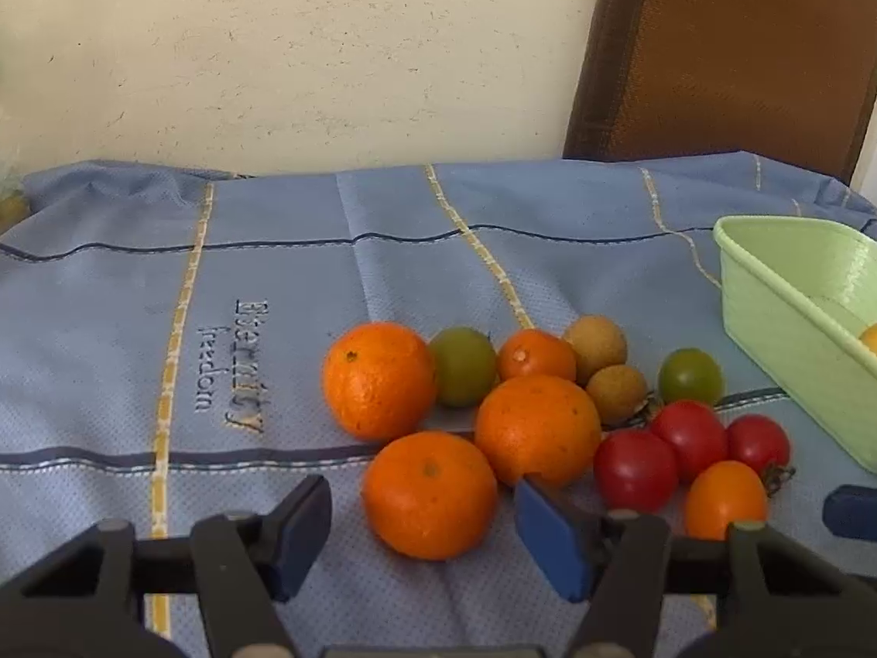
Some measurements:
**If the robot clears objects from left to right in the image, which does it pick first, the orange at (x=428, y=490) or the smooth red tomato at (x=635, y=465)?**
the orange

**Along the image's horizontal, which way should someone push the orange at (x=428, y=490) to move it toward the smooth red tomato at (x=635, y=465), left or right?**
right

**To find the green basket at (x=803, y=333) in a copy of this photo rotated 180 degrees, should you look on the right or left?**
left

